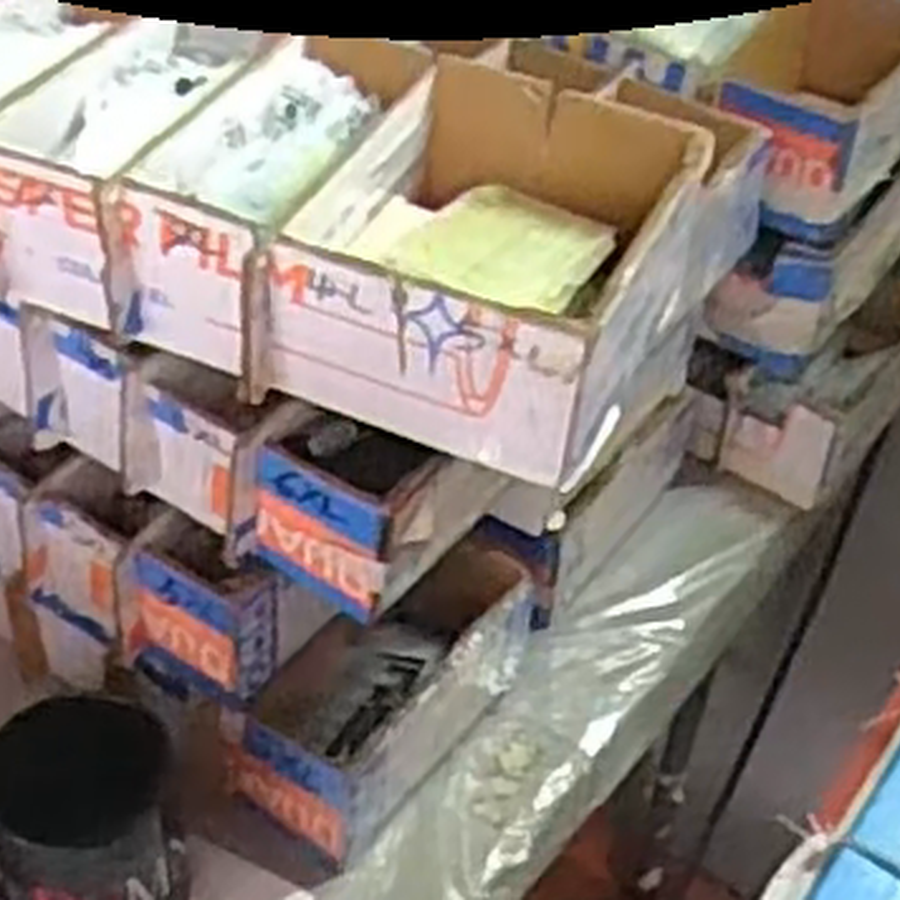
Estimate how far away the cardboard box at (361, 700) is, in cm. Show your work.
Edge pixels: (507, 552), (266, 816)
Real size: about 17.5 cm
Size in pixels = sqrt((507 - 266)^2 + (816 - 552)^2) = 357 px
Focal length: about 1500 px
Distance from the camera = focal length * real size / size in pixels = 1500 * 17.5 / 357 = 73.5 cm
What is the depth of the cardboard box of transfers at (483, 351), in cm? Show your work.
Edge pixels: (282, 227), (684, 360)
Real size: about 17.1 cm
Size in pixels = sqrt((684 - 282)^2 + (360 - 227)^2) = 423 px
Distance from the camera = focal length * real size / size in pixels = 1500 * 17.1 / 423 = 60.6 cm
